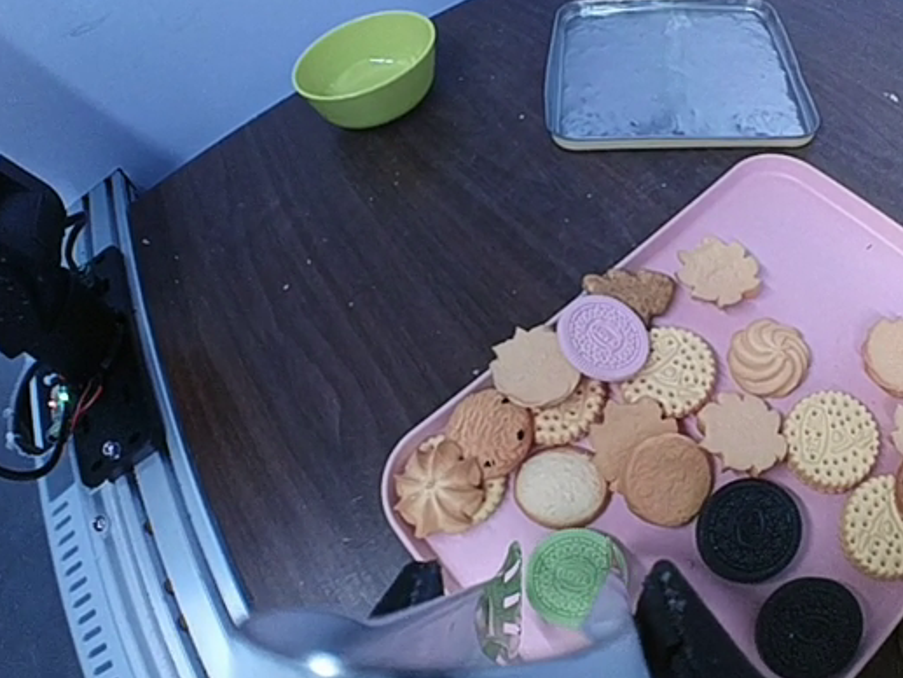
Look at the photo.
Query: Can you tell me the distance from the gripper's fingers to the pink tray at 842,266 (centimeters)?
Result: I estimate 27.5 centimeters.
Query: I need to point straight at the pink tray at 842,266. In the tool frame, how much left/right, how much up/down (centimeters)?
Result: Go 17.1 centimeters to the right and 3.1 centimeters down.
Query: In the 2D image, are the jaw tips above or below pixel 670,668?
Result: The jaw tips appear above pixel 670,668 in the 2D image.
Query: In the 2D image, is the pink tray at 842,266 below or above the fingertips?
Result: The pink tray at 842,266 appears above the fingertips in the 2D image.
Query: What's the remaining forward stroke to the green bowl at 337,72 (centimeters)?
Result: The green bowl at 337,72: 40.8 centimeters.
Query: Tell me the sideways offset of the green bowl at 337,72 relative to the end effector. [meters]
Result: From here, 0.159 meters to the left.
